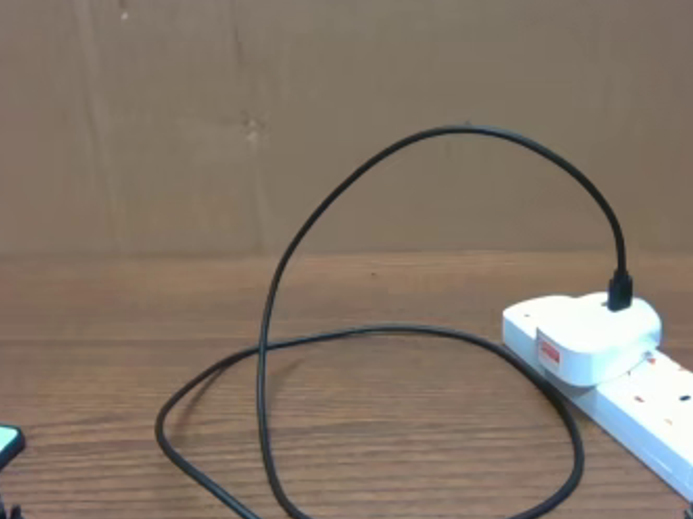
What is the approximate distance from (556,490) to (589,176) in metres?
0.33

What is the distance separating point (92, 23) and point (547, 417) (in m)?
0.49

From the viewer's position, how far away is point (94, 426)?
1.384ft

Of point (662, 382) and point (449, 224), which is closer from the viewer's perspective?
point (662, 382)

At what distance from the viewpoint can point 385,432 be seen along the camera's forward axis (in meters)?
0.39

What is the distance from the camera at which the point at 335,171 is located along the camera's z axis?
24.19 inches

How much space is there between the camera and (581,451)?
14.22 inches

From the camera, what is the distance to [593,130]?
567 mm

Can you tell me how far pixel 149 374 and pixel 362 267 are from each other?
0.705 feet

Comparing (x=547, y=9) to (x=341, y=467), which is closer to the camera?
(x=341, y=467)

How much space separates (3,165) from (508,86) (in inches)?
18.72

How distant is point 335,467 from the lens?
369 millimetres

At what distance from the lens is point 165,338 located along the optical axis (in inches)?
20.40

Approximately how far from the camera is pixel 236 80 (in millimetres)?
595

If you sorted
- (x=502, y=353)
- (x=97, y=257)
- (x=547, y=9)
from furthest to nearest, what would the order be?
(x=97, y=257) → (x=547, y=9) → (x=502, y=353)

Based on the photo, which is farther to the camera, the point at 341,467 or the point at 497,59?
the point at 497,59

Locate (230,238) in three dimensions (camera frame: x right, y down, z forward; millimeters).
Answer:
(-110, -20, 654)

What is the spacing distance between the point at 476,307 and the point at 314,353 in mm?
135

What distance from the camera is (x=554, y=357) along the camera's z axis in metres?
0.39

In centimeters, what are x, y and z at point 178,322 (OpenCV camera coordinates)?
(-13.2, 5.0, 53.8)

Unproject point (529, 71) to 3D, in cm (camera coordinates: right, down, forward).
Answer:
(15.0, -15.4, 55.7)

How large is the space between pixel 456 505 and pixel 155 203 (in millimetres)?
431

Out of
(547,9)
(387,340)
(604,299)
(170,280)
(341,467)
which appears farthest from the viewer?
(170,280)
